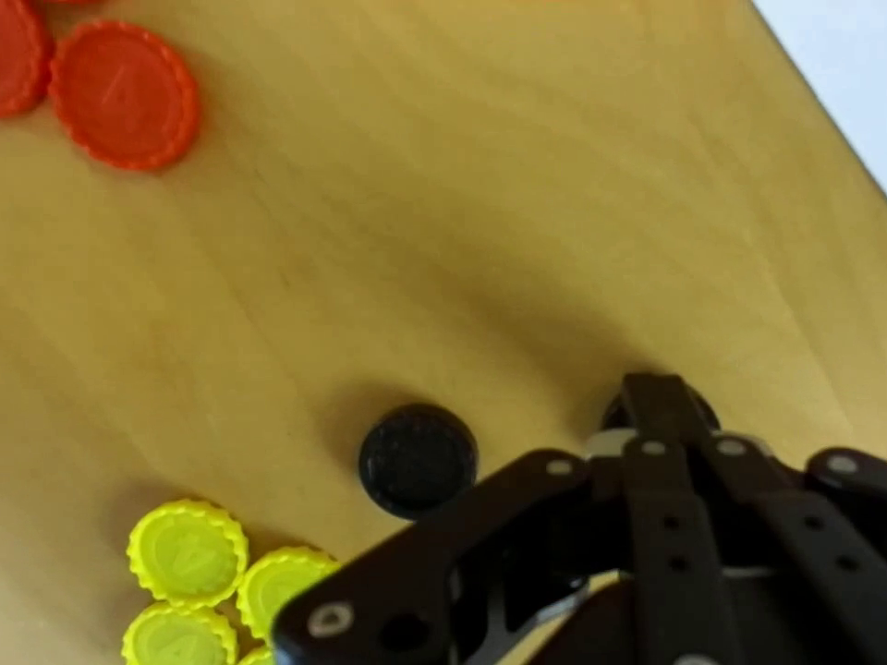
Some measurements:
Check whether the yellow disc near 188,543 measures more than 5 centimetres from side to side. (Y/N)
N

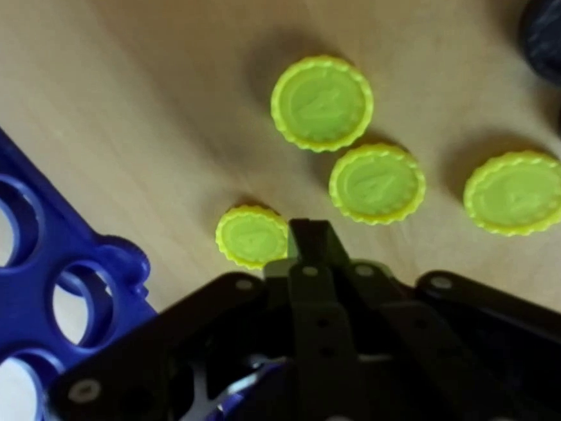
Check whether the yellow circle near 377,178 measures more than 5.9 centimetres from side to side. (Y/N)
N

